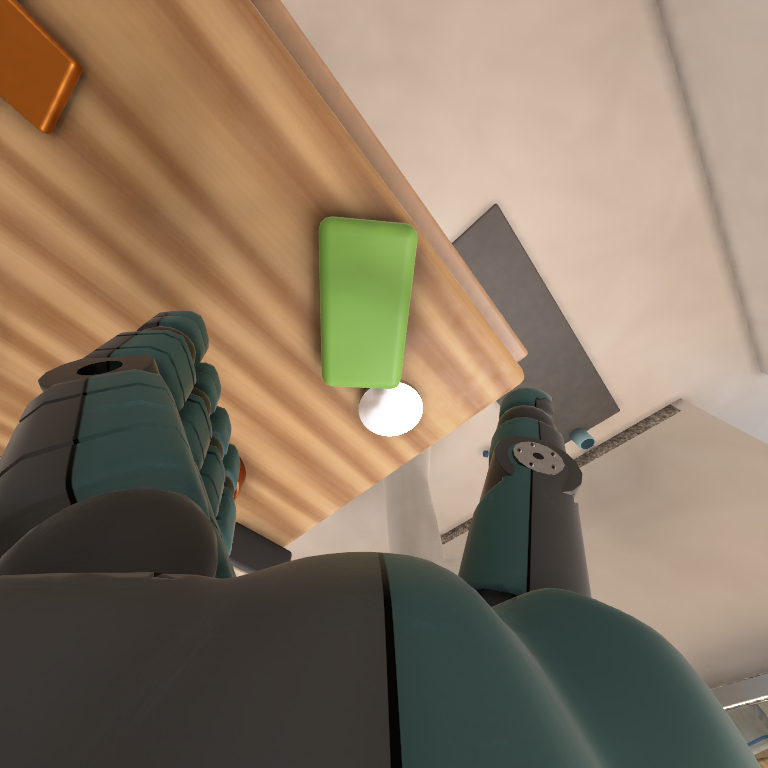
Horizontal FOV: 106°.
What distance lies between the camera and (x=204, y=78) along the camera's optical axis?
18.8cm

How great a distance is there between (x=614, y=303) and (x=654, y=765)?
1.496 metres

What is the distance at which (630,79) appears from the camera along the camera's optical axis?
0.854 meters

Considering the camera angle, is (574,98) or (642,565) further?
(642,565)

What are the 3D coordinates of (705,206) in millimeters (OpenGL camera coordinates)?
(1136, 627, -1017)

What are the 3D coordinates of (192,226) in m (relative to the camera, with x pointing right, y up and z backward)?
(-0.151, 0.124, -0.226)

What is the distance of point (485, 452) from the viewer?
1.452 meters

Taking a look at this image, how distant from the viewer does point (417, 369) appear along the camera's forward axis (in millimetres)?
292

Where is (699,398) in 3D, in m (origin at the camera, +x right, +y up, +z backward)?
(1.533, -0.070, -1.399)

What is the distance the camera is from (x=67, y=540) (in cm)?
3.8

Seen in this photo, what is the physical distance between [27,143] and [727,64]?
143.7 cm

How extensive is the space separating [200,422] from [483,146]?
46.17 inches

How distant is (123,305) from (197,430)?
222 millimetres

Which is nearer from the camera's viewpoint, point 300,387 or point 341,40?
point 300,387

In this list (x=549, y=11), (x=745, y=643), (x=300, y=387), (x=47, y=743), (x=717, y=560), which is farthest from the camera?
(x=717, y=560)

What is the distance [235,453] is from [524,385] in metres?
1.338

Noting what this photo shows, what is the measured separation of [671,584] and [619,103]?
1.601m

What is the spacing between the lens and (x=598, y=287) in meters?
1.132

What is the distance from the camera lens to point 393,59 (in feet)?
2.671

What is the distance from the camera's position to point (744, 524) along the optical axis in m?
0.996

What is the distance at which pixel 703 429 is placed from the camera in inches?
49.22

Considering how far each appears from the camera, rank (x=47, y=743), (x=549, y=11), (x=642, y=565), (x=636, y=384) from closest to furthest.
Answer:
(x=47, y=743) < (x=549, y=11) < (x=642, y=565) < (x=636, y=384)

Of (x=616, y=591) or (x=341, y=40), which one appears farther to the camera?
(x=616, y=591)
